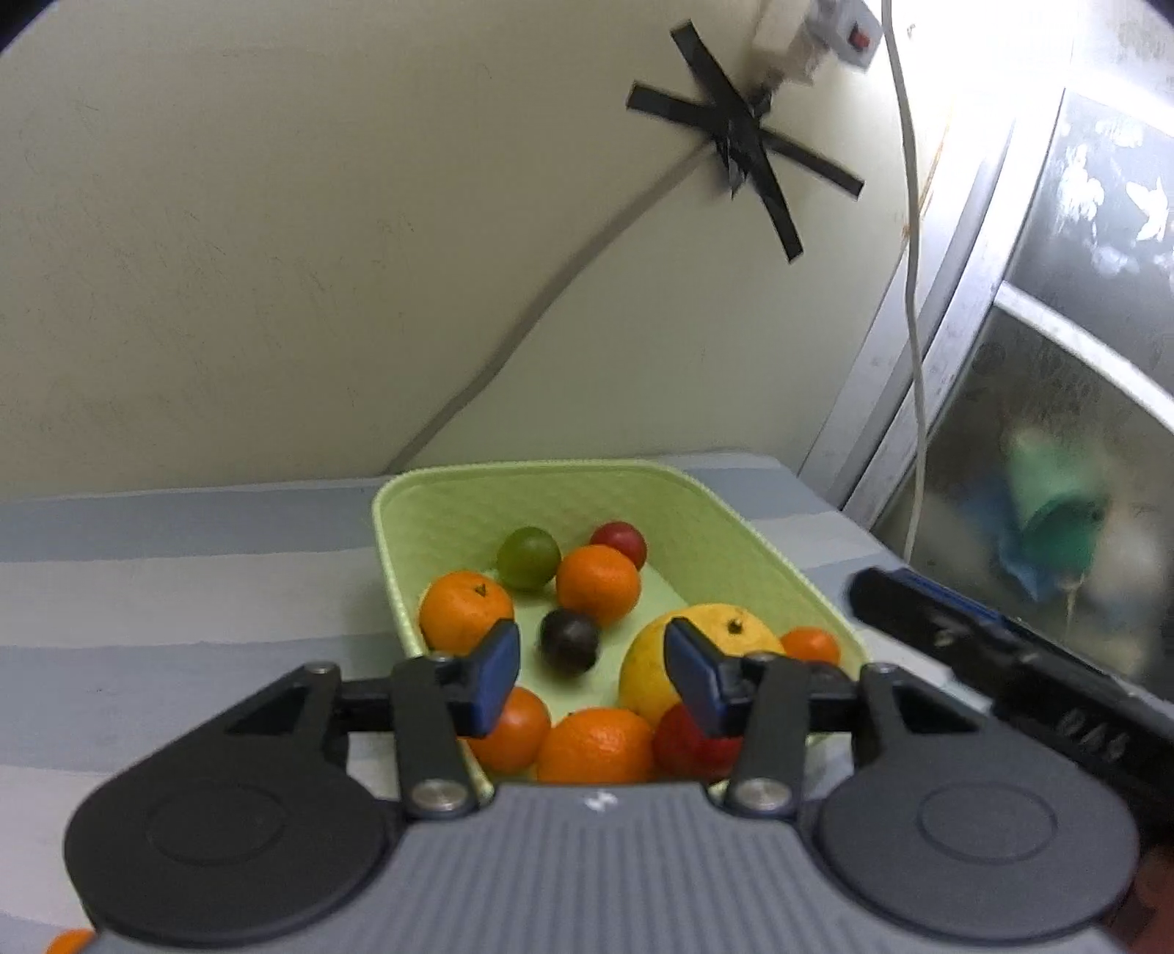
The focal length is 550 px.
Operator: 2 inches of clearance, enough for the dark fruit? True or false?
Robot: True
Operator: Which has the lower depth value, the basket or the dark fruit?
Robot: The dark fruit
